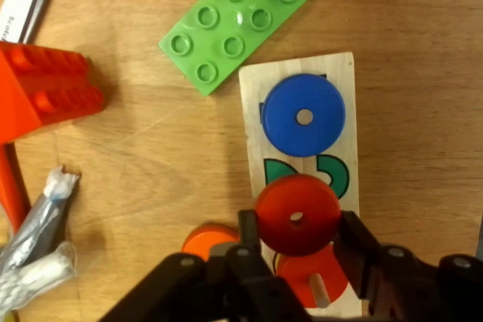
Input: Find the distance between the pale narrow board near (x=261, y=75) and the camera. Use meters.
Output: 0.183 m
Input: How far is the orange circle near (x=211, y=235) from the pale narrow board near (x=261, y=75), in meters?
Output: 0.087 m
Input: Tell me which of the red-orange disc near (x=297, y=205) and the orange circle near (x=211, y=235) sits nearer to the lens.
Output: The red-orange disc
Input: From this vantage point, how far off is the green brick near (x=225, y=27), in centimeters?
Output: 16.2 cm
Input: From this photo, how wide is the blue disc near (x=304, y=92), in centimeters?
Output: 3.8 cm
